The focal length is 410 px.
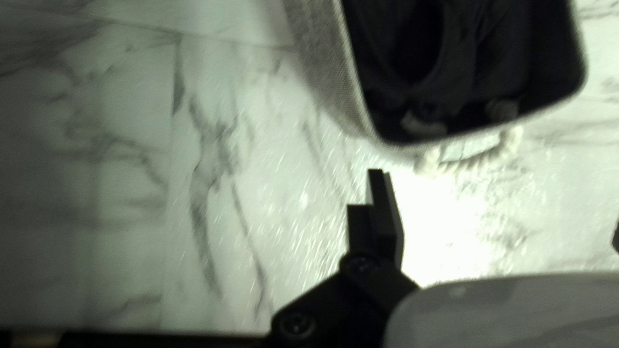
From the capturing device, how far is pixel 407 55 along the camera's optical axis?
0.321 m

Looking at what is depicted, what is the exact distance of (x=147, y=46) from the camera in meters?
0.393

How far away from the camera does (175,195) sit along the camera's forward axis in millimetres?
418

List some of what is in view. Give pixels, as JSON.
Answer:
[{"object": "basket", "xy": [314, 57]}]

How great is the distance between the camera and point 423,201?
454 millimetres

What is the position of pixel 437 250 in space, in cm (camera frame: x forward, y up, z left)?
(46.5, -8.8, -14.8)

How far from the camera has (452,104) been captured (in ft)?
1.074

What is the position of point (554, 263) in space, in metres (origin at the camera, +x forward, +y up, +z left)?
(0.487, -0.111, -0.302)

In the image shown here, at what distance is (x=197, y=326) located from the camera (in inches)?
17.39

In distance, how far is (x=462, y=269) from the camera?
0.473 m

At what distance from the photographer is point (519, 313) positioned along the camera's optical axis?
0.066m

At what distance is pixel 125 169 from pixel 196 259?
114 mm

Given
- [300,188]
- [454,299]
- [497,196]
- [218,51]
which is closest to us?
[454,299]

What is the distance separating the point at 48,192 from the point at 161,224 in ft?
0.343

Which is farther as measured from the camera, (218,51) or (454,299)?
(218,51)

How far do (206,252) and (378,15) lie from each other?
0.283m

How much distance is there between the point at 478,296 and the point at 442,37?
0.283 meters
